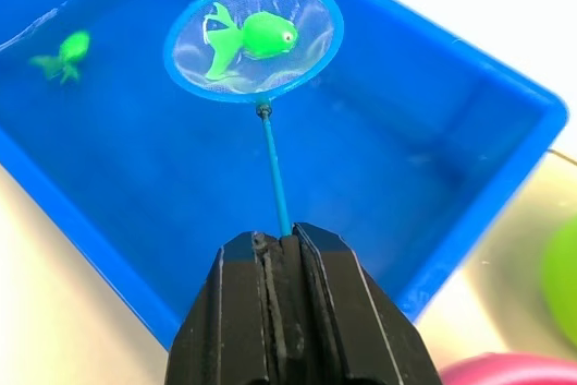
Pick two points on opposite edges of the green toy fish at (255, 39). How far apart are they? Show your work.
Real size ≈ 4.1 cm
Edge pixels: (204, 42), (298, 37)
Apparent size = sqrt((298 - 204)^2 + (42 - 37)^2) = 94 px
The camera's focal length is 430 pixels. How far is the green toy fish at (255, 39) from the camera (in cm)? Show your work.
Distance = focal length * real size / apparent size = 430 * 4.1 / 94 = 18.8 cm
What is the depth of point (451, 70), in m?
0.20
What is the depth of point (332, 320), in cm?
6.1
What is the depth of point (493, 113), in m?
0.20
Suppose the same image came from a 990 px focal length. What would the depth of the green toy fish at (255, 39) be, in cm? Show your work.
Distance = focal length * real size / apparent size = 990 * 4.1 / 94 = 43.2 cm
